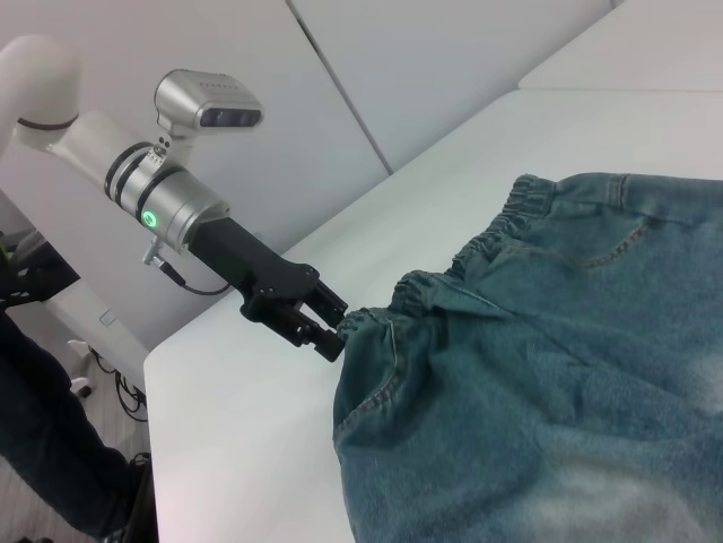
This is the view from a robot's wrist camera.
Compare the depth of the spot at column 468, row 162 and the shorts at pixel column 542, row 375. Which is farther?
[A] the shorts at pixel column 542, row 375 [B] the spot at column 468, row 162
B
What's the as-the-crow-flies distance from the shorts at pixel column 542, row 375 to the spot at column 440, row 336?
[A] 254 mm [B] 111 mm [C] 168 mm [D] 73 mm
B
How much distance separates the camera from the spot at column 188, row 415?
[A] 1303 mm [B] 650 mm [C] 162 mm [D] 325 mm
B
